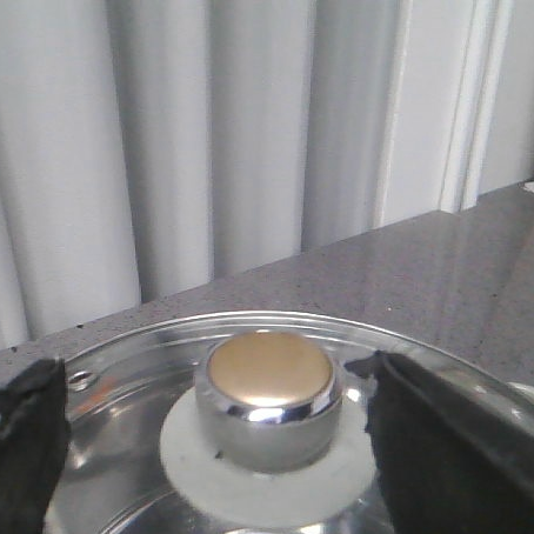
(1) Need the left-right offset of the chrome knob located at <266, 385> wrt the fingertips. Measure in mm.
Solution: 15 millimetres to the right, more or less.
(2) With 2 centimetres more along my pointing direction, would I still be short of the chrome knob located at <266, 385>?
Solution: yes
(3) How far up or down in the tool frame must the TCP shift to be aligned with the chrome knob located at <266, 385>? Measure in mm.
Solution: It's 21 millimetres down.
